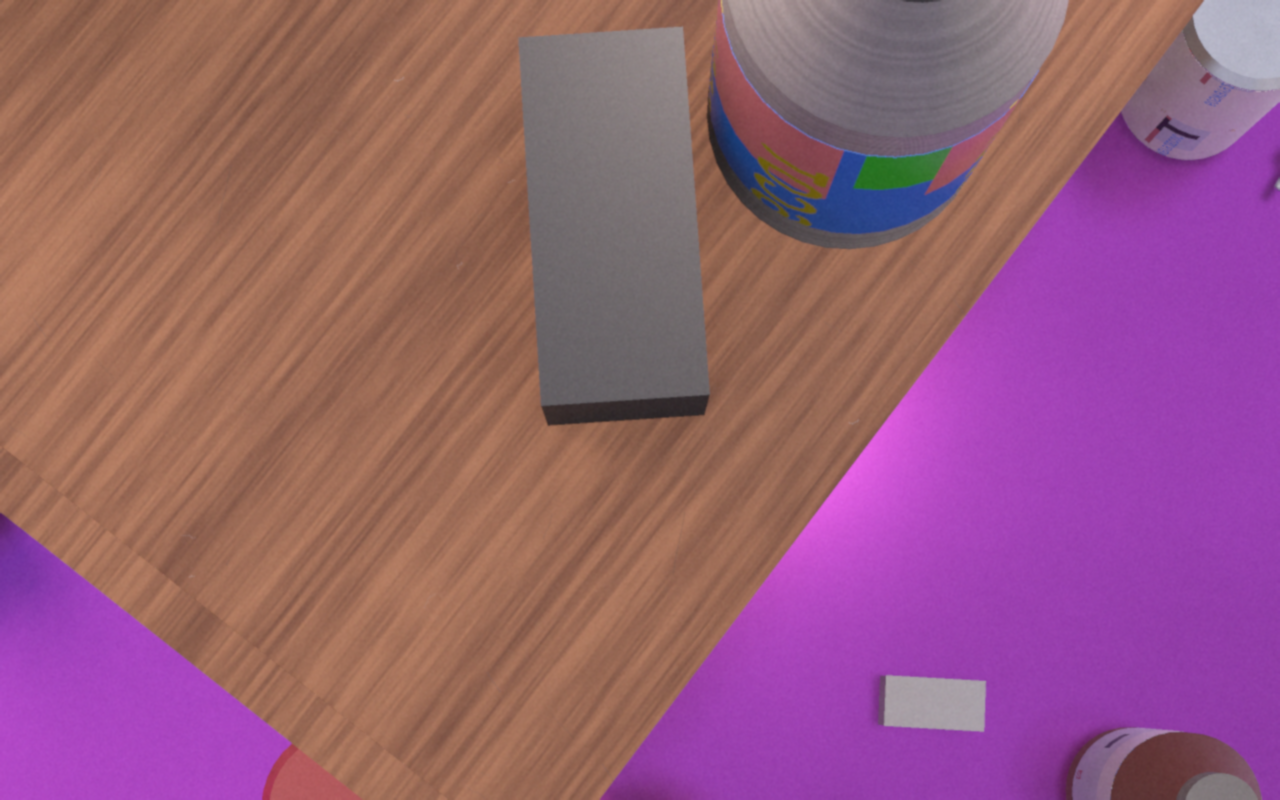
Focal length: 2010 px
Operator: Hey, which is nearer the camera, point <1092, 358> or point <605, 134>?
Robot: Point <605, 134>.
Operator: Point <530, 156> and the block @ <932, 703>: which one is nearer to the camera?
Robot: Point <530, 156>.
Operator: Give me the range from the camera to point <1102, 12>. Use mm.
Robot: 432 mm.
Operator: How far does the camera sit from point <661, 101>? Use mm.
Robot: 398 mm.
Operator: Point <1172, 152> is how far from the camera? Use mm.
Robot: 957 mm.
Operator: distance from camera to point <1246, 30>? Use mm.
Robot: 852 mm.
